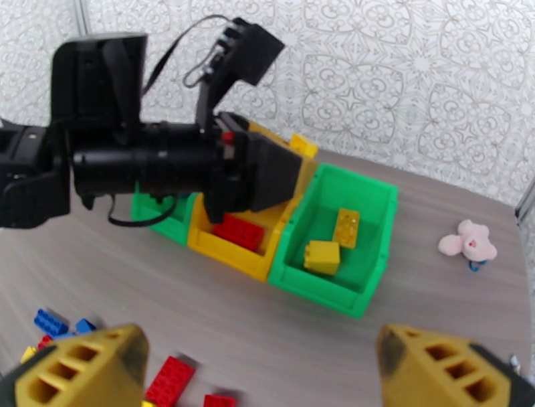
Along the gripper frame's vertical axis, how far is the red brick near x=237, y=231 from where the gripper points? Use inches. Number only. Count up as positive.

-4.9

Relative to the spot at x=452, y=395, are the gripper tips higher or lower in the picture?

higher

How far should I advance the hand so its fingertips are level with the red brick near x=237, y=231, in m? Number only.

0.271

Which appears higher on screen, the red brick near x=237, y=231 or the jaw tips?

the red brick near x=237, y=231

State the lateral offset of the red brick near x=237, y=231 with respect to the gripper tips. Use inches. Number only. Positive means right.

-1.6

